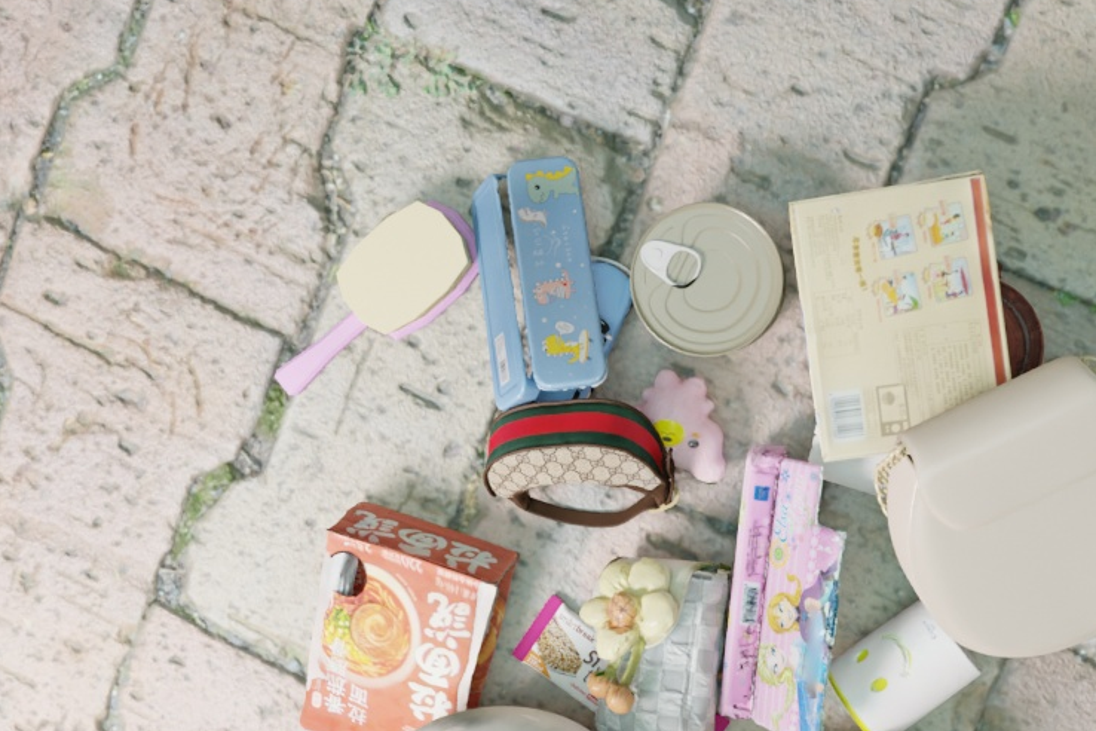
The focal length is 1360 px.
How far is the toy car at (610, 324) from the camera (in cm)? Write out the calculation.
Edges: (619, 262), (564, 400)
Actual size ≈ 12.9 cm
Apparent size = √((619 - 564)² + (400 - 262)²) = 149 px
Depth = focal length × actual size / apparent size = 1360 × 12.9 / 149 = 117.7 cm
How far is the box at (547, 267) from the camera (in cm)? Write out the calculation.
Edges: (518, 162), (552, 393)
Actual size ≈ 19.9 cm
Apparent size = √((552 - 518)² + (393 - 162)²) = 233 px
Depth = focal length × actual size / apparent size = 1360 × 19.9 / 233 = 116.2 cm
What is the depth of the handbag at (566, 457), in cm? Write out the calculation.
Edges: (483, 473), (673, 473)
Actual size ≈ 16.3 cm
Apparent size = 673 - 483 = 190 px
Depth = focal length × actual size / apparent size = 1360 × 16.3 / 190 = 116.7 cm
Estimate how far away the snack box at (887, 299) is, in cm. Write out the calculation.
Edges: (852, 192), (885, 452)
Actual size ≈ 20.7 cm
Apparent size = √((885 - 852)² + (452 - 192)²) = 262 px
Depth = focal length × actual size / apparent size = 1360 × 20.7 / 262 = 107.5 cm
